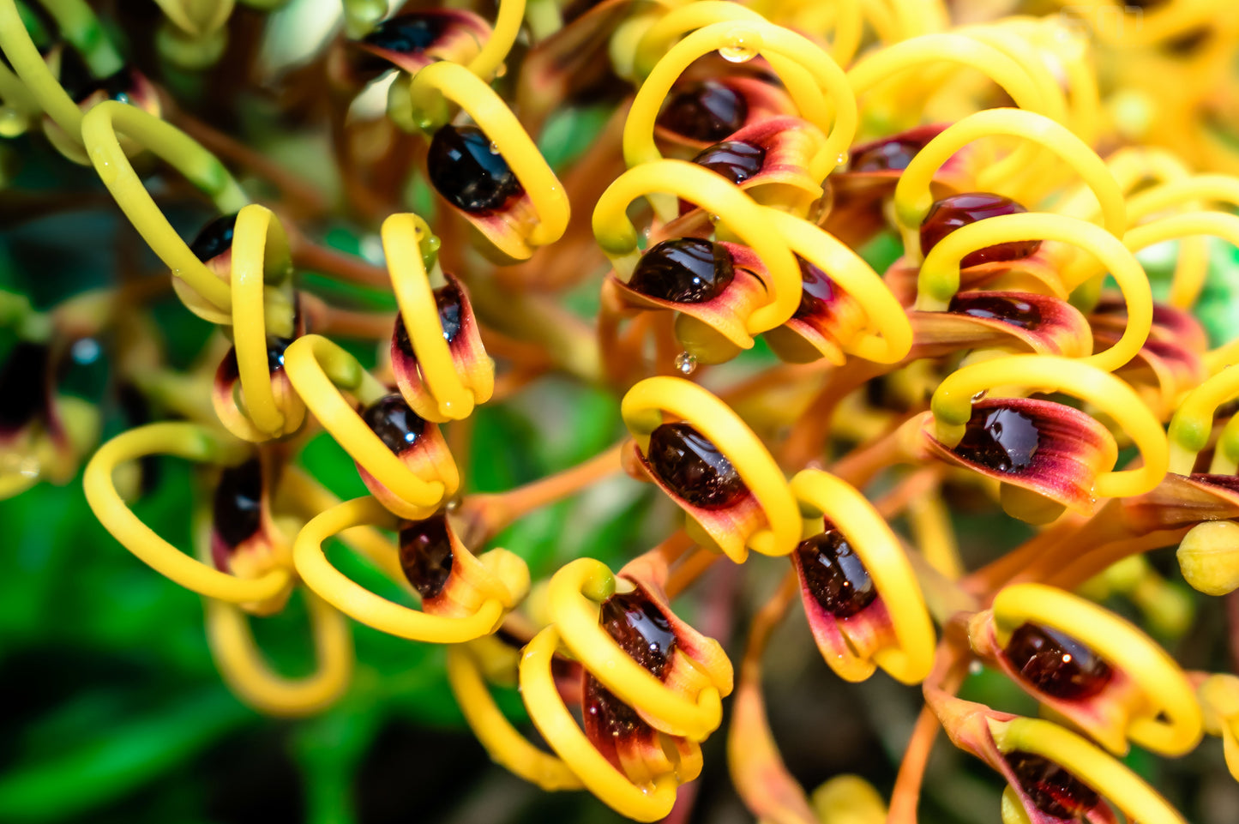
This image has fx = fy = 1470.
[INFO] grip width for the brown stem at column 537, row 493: 0.2 cm.
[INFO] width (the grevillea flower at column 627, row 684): 1.2 cm.
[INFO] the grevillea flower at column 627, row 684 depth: 8.5 cm.
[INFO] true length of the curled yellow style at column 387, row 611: 1.4 cm.
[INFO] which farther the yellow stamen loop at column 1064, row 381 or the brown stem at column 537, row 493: The brown stem.
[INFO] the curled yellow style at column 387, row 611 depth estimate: 8.9 cm.
